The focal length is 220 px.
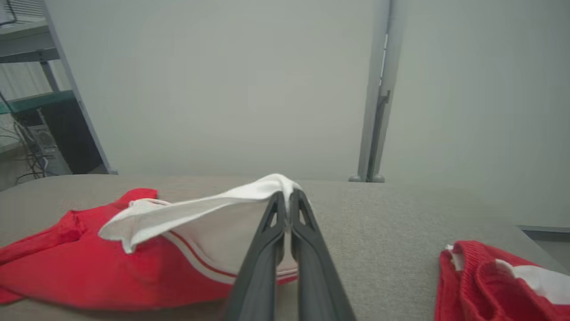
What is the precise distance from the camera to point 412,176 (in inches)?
27.61

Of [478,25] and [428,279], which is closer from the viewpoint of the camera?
[428,279]

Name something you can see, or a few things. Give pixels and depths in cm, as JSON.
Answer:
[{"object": "metal post", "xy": [378, 89], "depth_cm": 61.2}]

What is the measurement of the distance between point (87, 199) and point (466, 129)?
944mm

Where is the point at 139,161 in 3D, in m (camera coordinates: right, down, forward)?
(-0.510, 0.006, 0.769)

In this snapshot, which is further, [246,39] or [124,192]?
[246,39]

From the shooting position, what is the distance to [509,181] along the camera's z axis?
67.2cm

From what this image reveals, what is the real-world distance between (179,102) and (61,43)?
0.398 meters

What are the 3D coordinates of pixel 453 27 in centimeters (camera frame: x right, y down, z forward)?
(43.0, -33.4, 53.5)

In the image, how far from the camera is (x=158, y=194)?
0.407 meters

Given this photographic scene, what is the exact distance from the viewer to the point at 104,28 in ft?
1.979

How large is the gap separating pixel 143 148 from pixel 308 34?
0.640 m

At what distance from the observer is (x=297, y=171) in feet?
2.397

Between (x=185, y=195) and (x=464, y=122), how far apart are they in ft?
2.474

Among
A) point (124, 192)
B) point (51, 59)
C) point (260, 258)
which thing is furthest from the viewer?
point (51, 59)

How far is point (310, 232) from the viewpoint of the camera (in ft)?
0.251

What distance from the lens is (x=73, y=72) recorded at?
25.98 inches

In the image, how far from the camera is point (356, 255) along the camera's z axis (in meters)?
0.263
